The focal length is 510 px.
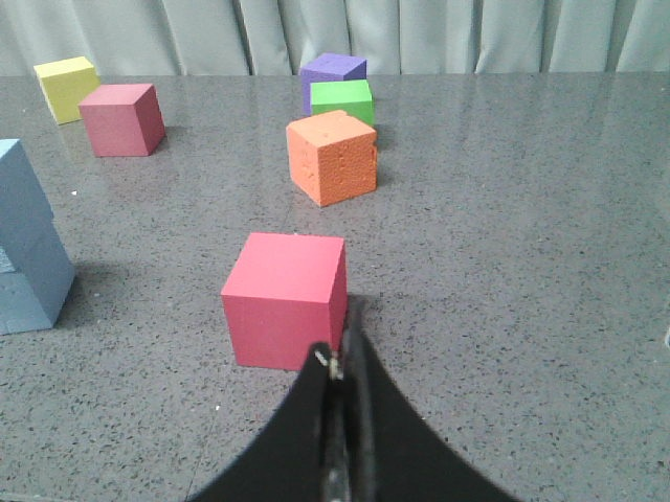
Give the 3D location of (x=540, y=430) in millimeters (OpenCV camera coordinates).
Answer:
(111, 102, 276)

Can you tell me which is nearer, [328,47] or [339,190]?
[339,190]

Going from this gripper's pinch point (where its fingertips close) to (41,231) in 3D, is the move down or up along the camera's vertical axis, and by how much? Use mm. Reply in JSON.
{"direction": "up", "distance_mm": 37}

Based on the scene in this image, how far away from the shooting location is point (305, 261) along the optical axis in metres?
0.306

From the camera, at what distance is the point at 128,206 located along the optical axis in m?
0.481

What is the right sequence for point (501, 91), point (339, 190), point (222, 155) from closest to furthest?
point (339, 190)
point (222, 155)
point (501, 91)

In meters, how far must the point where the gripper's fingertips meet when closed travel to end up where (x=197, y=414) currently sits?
0.206

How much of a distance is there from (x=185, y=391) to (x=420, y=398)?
0.451ft

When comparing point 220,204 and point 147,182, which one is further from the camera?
point 147,182

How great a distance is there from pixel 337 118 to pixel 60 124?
1.258ft

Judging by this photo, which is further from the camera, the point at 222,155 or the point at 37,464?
the point at 222,155

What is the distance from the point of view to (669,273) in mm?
371

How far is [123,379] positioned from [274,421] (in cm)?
27.0

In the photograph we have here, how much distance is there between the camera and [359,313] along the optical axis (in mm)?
338

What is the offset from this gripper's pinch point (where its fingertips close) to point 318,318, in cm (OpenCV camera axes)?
(-1.0, 1.2, 16.9)

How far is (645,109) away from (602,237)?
289 mm

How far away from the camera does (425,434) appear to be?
0.251ft

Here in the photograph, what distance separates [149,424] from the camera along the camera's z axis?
0.955 ft

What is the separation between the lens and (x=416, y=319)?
34.6 cm

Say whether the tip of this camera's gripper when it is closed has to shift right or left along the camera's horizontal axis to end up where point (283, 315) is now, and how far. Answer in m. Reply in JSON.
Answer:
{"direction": "left", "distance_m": 0.030}

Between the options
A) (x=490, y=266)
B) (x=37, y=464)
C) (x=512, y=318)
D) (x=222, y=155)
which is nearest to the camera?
(x=37, y=464)

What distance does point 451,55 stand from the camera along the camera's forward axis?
729mm

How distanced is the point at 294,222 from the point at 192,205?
10.2cm

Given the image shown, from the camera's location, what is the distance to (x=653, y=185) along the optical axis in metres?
0.468

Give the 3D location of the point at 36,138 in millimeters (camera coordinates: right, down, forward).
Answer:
(-349, -119, 616)

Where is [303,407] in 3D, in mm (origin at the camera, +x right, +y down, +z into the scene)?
(-5, 28, 85)
